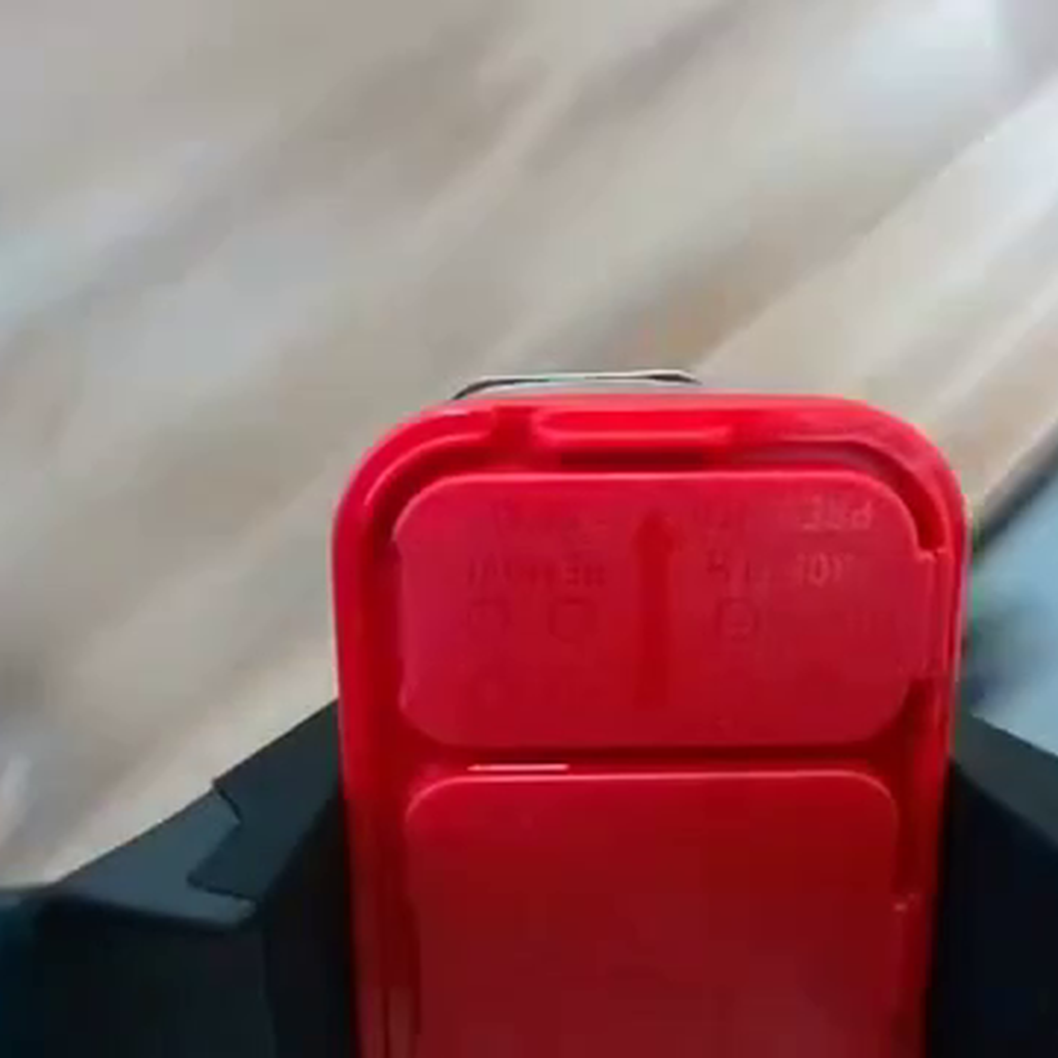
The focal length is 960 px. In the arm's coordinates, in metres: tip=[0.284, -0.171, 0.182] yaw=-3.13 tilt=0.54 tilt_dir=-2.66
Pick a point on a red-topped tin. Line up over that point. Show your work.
Red-topped tin: at (648, 721)
Where the gripper would land: (250, 538)
Gap right in the picture ≈ -0.018 m, ignoring height (the point only appears right of the landing spot because of the viewpoint)
Gap up in the picture ≈ 0.010 m, ignoring height (the point only appears below the landing spot because of the viewpoint)
Picture right, in the arm's axes = (cos(yaw), sin(yaw)) = (cos(-3.13), sin(-3.13)) = (-1.000, -0.012)
Picture up, in the arm's axes = (-sin(yaw), cos(yaw)) = (0.012, -1.000)
Move = gap right * picture right + gap up * picture up = -0.018 * (-1.000, -0.012) + 0.010 * (0.012, -1.000) = (0.018, -0.010) m
Target = tip + move = (0.284, -0.171) + (0.018, -0.010) = (0.302, -0.181) m
Distance to move = sqrt(0.018^2 + (-0.010)^2) = 0.021 m
Lined up already (within 0.02 m)? 0.021 >= 0.02, so no
